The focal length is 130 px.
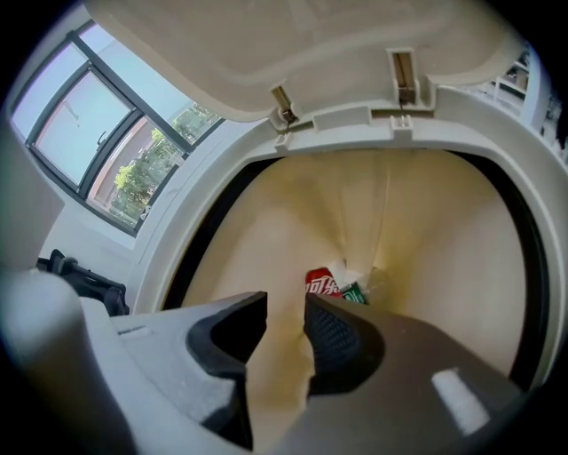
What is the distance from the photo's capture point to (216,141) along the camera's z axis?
93.3cm

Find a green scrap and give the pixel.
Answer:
[357, 292]

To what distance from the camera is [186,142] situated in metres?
0.940

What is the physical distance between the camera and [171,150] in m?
0.911

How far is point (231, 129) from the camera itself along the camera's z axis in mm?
981

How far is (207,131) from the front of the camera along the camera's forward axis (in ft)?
3.469

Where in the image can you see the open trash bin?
[497, 177]

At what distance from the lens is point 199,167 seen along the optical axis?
35.67 inches

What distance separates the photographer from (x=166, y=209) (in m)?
0.807

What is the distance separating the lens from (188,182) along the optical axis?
34.65 inches
